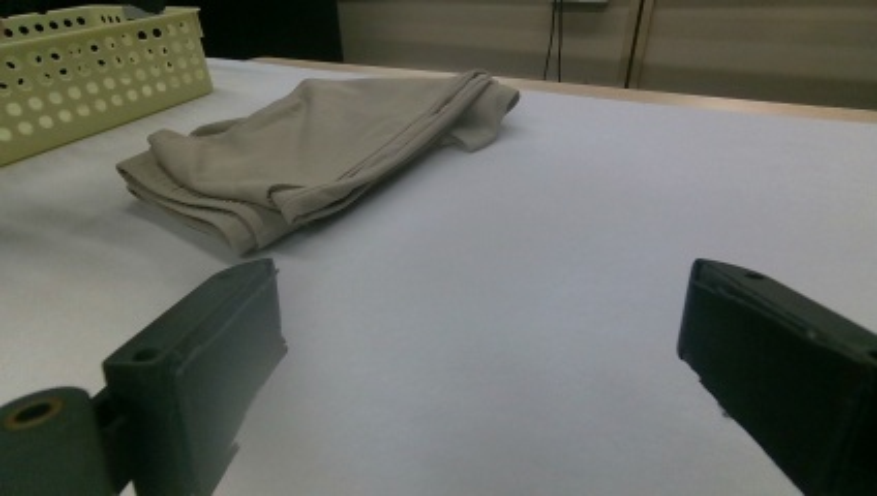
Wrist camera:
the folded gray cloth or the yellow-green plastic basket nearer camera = folded gray cloth
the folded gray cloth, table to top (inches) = 1.3
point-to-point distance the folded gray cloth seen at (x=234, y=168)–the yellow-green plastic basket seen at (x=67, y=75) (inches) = 8.3
